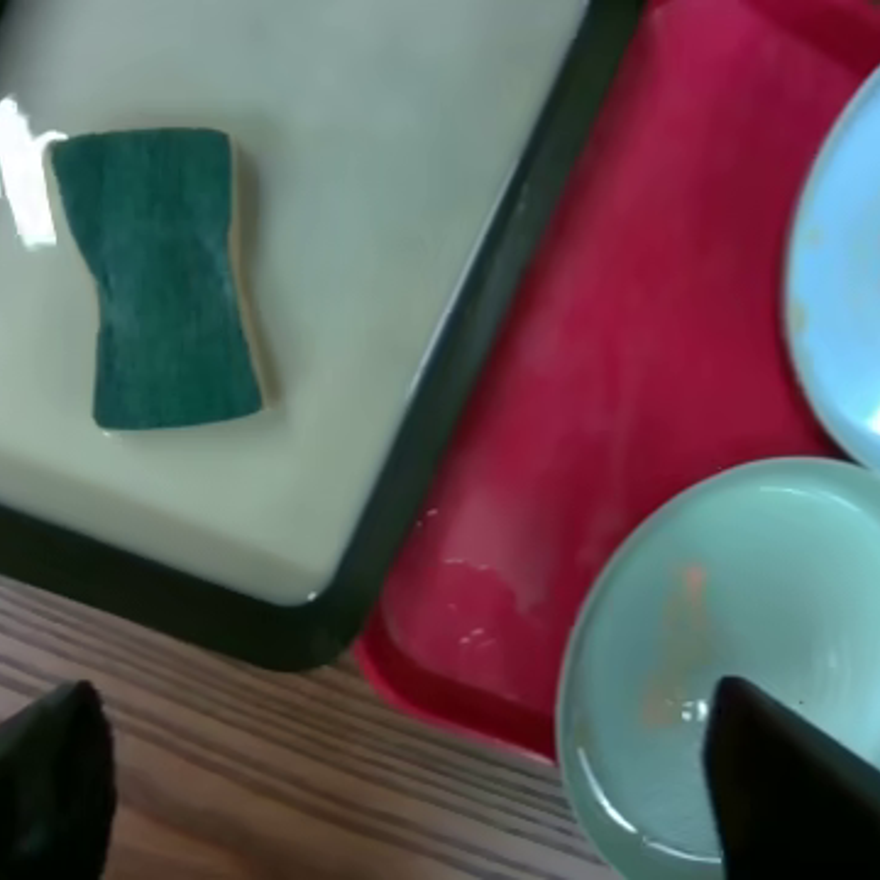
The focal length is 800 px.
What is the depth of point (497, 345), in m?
0.290
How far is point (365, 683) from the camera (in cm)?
30.6
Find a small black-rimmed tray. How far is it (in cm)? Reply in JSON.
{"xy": [404, 118], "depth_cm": 27.1}
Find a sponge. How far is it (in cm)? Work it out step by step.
Location: (145, 182)
Opposite edges: (140, 131), (174, 427)
Apparent size = √((174 - 140)² + (427 - 131)²) = 298 px
Real size ≈ 8.9 cm
Depth = focal length · real size / apparent size = 800 · 8.9 / 298 = 23.9 cm
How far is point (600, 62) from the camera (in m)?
0.254
